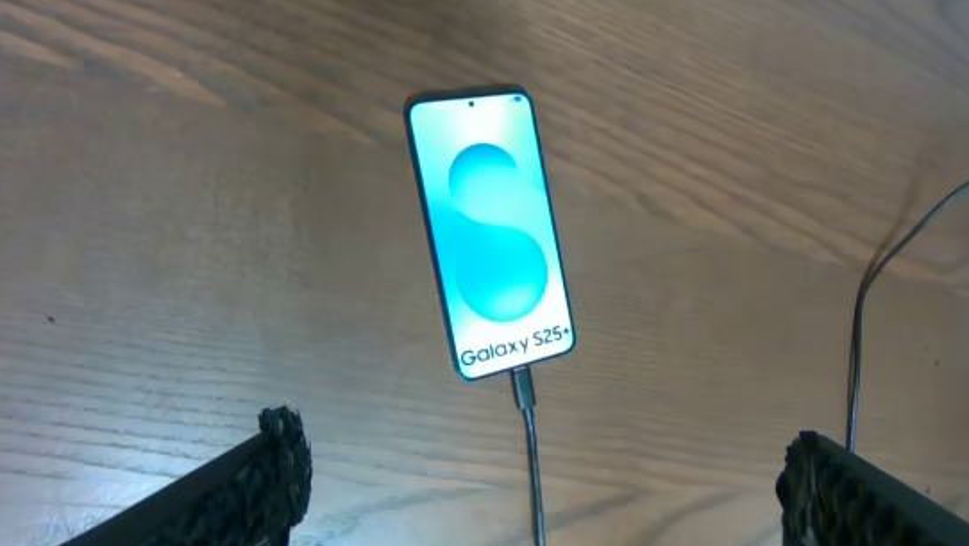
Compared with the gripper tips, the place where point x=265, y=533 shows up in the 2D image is lower.
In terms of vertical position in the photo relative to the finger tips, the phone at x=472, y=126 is further up.
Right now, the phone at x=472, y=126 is 25.8 centimetres from the gripper tips.
